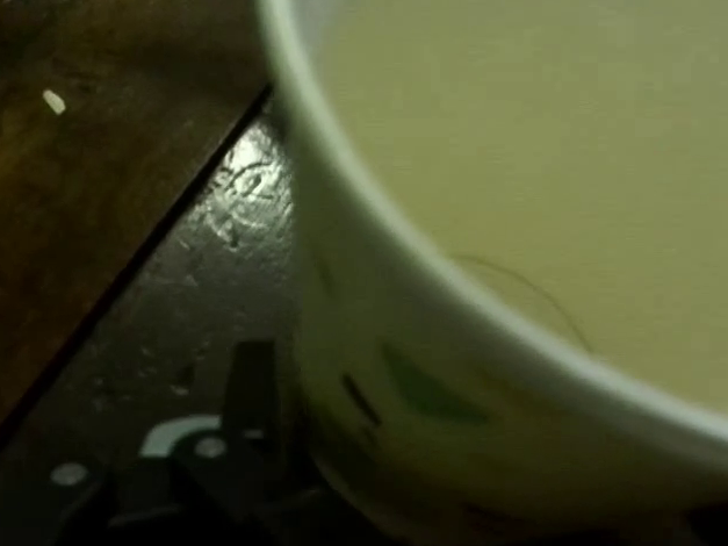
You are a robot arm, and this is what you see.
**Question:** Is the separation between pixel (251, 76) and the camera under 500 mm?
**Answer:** yes

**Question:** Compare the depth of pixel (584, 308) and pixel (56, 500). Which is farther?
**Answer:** pixel (584, 308)

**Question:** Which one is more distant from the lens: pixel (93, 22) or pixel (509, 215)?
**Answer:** pixel (93, 22)

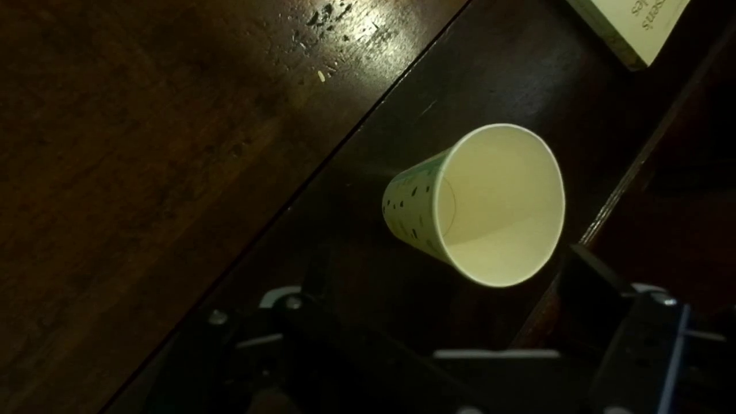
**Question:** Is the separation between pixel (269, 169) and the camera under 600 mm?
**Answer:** yes

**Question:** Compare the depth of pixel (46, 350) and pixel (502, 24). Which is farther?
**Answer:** pixel (502, 24)

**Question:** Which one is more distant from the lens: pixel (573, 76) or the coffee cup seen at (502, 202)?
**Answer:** pixel (573, 76)

